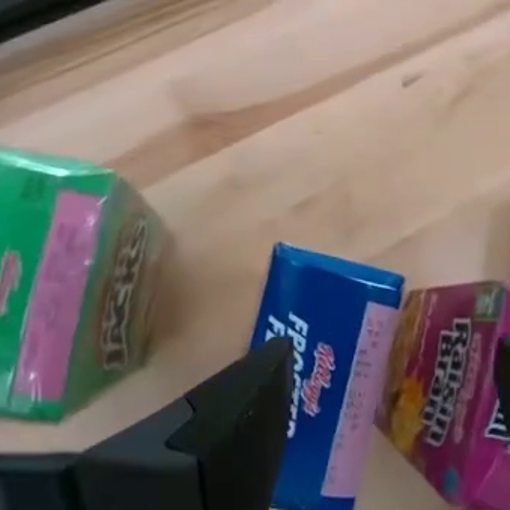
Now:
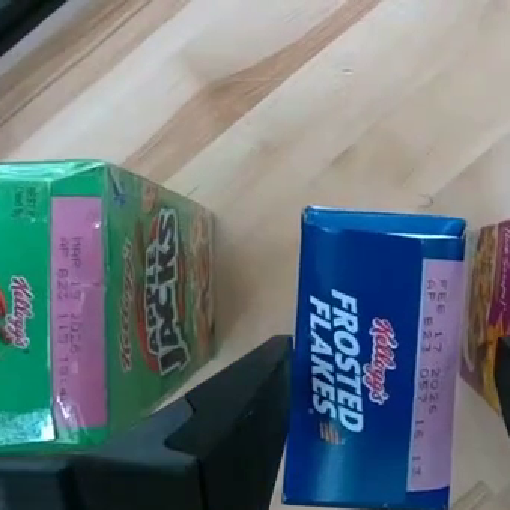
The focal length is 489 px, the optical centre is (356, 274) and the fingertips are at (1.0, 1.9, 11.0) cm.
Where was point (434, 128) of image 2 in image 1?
[385, 197]
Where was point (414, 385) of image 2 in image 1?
[342, 403]
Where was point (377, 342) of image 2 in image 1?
[319, 362]
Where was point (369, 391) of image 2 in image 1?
[304, 403]
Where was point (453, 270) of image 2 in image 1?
[389, 315]
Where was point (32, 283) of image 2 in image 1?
[24, 260]
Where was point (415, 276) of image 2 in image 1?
[359, 314]
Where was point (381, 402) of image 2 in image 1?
[313, 414]
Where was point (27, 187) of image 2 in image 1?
[39, 177]
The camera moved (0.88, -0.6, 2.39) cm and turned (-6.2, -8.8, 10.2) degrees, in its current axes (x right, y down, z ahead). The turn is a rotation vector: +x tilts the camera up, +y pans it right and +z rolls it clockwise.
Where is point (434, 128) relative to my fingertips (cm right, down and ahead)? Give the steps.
In image 1: (385, 197)
Lens distortion: small
Without the rotation = (385, 197) rotated by (6.2, 8.8, -10.2) degrees = (443, 129)
Shift in x = 443 - 434 = 9 px, too small to triangulate
Depth by eye ~ 23.9 cm
Right of the camera = (x - centre x) * depth / focal length = (434 - 356) * 23.9 / 489 = 3.8 cm
Down from the camera = (y - centre y) * depth / focal length = (128 - 274) * 23.9 / 489 = -7.1 cm
Offset = (right, down, depth) - fingertips = (3.8, -7.1, 23.9) - (1.0, 1.9, 11.0) = (2.8, -9.0, 12.9) cm
Between the fingers? no
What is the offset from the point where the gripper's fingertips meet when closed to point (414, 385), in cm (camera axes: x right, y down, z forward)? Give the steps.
In image 1: (342, 403)
Lens distortion: small
Without the rotation = (342, 403) rotated by (6.2, 8.8, -10.2) degrees = (435, 343)
Shift in y = 343 - 385 = -42 px
Pixels from centre = 343 - 274 = 69 px
Depth = (focal length * move down - pixels from centre * move ahead) / shift = (489 * (-0.6) - 69 * 2.39) / (-42) = (-293.4 - 164.91) / (-42) = -458.31 / (-42) = 10.9 cm
Right of the camera = (x - centre x) * depth / focal length = (414 - 356) * 10.9 / 489 = 1.3 cm
Down from the camera = (y - centre y) * depth / focal length = (385 - 274) * 10.9 / 489 = 2.5 cm
Offset = (right, down, depth) - fingertips = (1.3, 2.5, 10.9) - (1.0, 1.9, 11.0) = (0.3, 0.6, -0.1) cm
Between the fingers? yes
